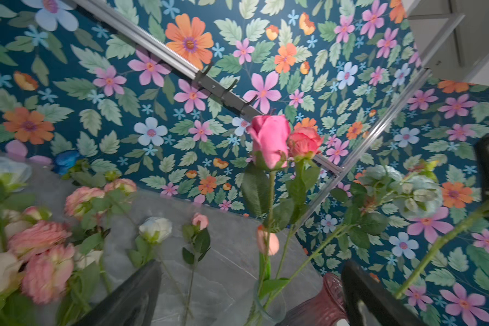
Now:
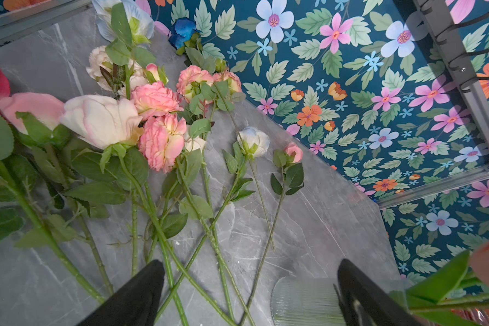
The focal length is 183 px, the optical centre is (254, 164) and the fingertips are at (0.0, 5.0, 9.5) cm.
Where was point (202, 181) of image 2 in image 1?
[104, 289]
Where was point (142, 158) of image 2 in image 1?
[27, 299]
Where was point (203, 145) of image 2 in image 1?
[99, 255]
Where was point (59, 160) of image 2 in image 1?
out of view
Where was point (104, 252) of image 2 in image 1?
out of view
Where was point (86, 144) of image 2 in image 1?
out of view
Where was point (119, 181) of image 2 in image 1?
out of view
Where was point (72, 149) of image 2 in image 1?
out of view
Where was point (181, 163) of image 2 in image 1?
[74, 283]
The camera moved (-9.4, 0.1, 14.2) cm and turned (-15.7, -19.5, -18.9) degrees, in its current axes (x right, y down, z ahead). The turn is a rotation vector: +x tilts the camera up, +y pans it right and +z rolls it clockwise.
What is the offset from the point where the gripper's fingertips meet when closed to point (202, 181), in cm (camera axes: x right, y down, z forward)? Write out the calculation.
Match in image 1: (104, 289)
Lens distortion: small, but non-square pixels can throw off triangulation
Depth ≈ 33.2 cm
Right of the camera ≈ -9.4 cm
Down from the camera ≈ 2.9 cm
Offset = (right, down, depth) - fingertips = (-9.4, 2.9, 33.2) - (0.0, 5.0, 9.5) = (-9.4, -2.1, 23.7) cm
If I closed now, would that point be between the fingertips? no
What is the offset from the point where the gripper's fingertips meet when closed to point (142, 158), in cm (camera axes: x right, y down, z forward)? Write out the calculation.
Match in image 1: (27, 299)
Lens distortion: small
With the camera's turn undone = (27, 299) rotated by (15.7, 19.5, 18.9) degrees = (139, 167)
Parallax in y = 167 - 158 = 9 px, too small to triangulate
Depth ≈ 23.5 cm
Right of the camera ≈ -14.2 cm
Down from the camera ≈ -0.7 cm
Offset = (right, down, depth) - fingertips = (-14.2, -0.7, 23.5) - (0.0, 5.0, 9.5) = (-14.2, -5.7, 14.0) cm
If I closed now, would that point be between the fingertips? no
